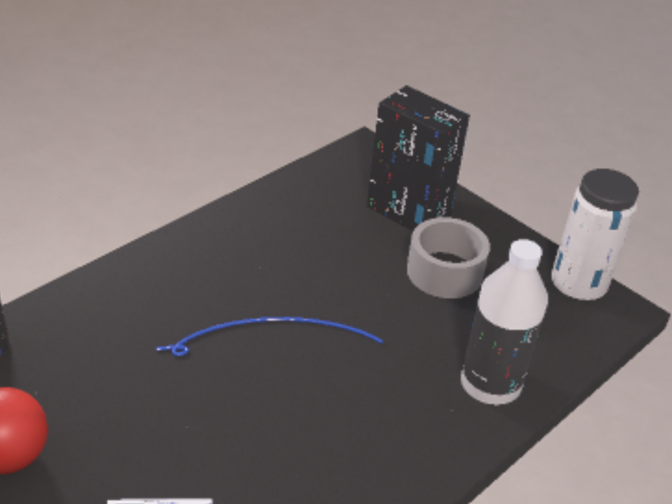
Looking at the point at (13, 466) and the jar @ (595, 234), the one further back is the jar @ (595, 234).
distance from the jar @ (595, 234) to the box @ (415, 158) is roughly 235 mm
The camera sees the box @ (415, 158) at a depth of 1194 mm.
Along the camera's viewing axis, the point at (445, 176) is 1208 mm out.
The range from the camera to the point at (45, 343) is 1063 mm.
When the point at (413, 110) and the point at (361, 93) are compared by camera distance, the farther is the point at (361, 93).
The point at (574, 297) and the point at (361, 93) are 1813 mm apart.
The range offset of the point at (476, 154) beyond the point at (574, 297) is 1530 mm.
